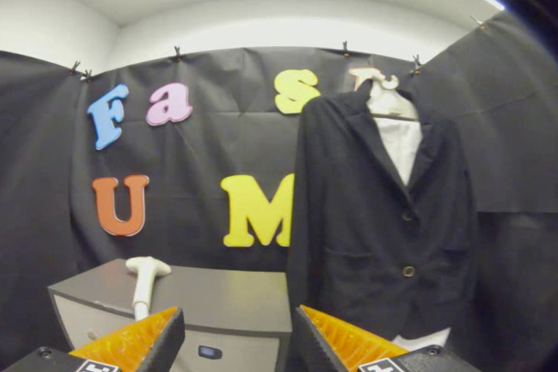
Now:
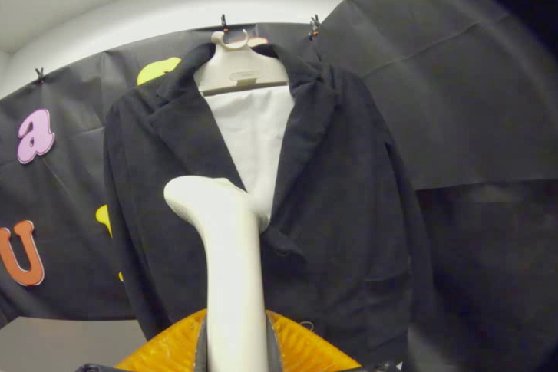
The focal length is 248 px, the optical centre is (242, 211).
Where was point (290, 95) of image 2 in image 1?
[420, 129]
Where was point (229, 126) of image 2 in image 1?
[387, 139]
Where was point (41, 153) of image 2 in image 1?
[174, 120]
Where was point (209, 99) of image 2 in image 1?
[376, 119]
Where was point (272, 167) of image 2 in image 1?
[408, 169]
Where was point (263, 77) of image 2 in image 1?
[405, 113]
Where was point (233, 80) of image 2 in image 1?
[388, 111]
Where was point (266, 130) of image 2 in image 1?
[406, 147]
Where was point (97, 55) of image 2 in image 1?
[236, 50]
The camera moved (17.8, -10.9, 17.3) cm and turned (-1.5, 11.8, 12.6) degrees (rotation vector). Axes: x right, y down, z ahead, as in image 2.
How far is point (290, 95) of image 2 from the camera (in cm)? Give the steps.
Match in image 1: (420, 129)
Lens distortion: too large to triangulate
Depth by eye ≈ 29.0 cm
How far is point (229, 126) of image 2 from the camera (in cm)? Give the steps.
Match in image 1: (387, 139)
Lens distortion: too large to triangulate
Depth by eye ≈ 28.8 cm
